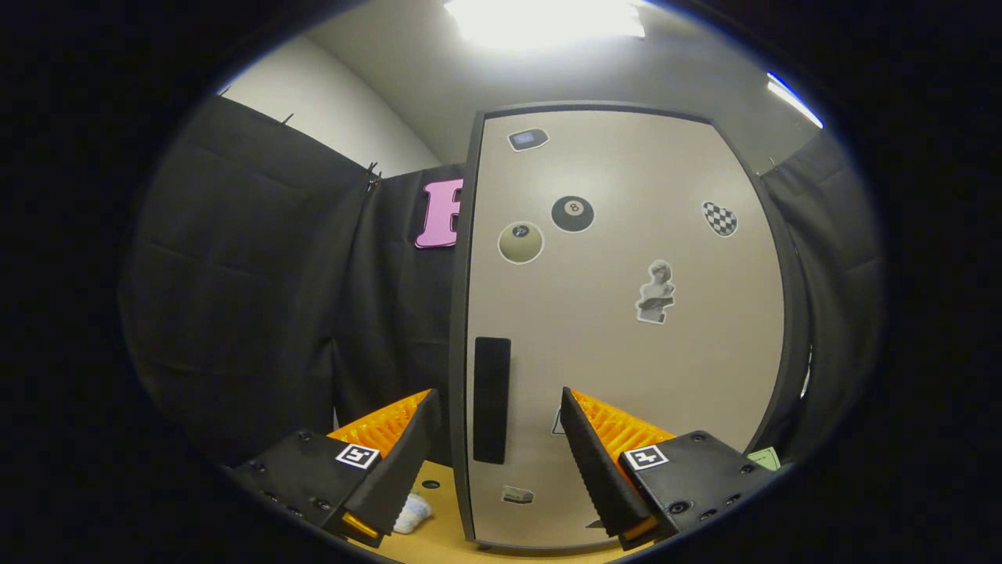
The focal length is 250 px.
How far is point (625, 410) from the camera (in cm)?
18.8
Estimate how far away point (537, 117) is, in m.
0.28
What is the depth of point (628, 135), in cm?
23.2
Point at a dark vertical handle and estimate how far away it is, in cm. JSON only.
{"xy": [491, 400], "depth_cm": 19.3}
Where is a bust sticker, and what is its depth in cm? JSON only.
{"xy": [656, 292], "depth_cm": 20.0}
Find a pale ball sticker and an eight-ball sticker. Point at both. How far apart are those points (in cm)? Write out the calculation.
Pale ball sticker: pixel (520, 242), depth ≈ 24.9 cm
Eight-ball sticker: pixel (572, 214), depth ≈ 23.8 cm
Offset across the image ≈ 6.2 cm
Depth offset = 24.9 - 23.8 = 1.1 cm
Straight-line distance = √(offset across the image² + depth offset²) = √(6.2² + 1.1²) = 6.3 cm
